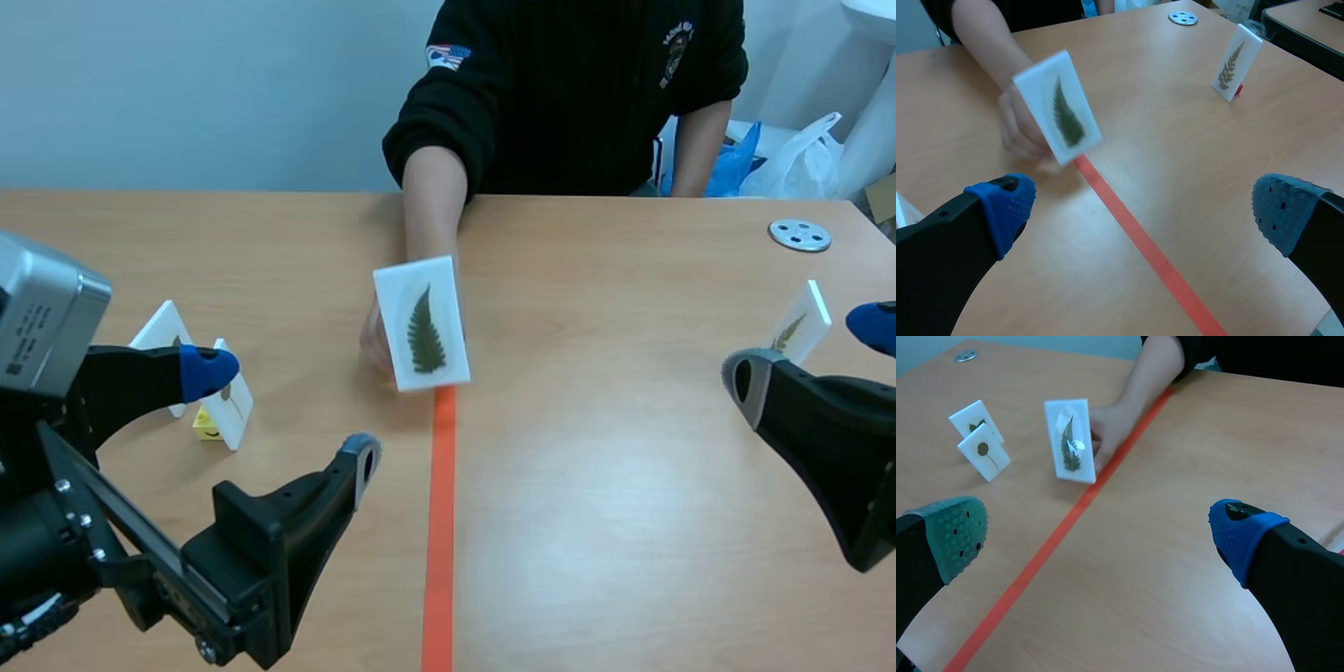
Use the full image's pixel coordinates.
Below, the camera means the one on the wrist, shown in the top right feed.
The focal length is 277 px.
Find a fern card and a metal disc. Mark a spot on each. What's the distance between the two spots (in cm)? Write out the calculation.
Fern card: pixel (1058, 108), depth ≈ 27.9 cm
Metal disc: pixel (1183, 17), depth ≈ 64.2 cm
Offset in the image plane ≈ 36.6 cm
Depth offset = 64.2 − 27.9 = 36.3 cm
Straight-line distance = √(offset in the image plane² + depth offset²) = √(36.6² + 36.3²) = 51.5 cm
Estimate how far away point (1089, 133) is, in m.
0.314
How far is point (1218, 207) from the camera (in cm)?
34.0
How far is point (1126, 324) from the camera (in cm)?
25.6
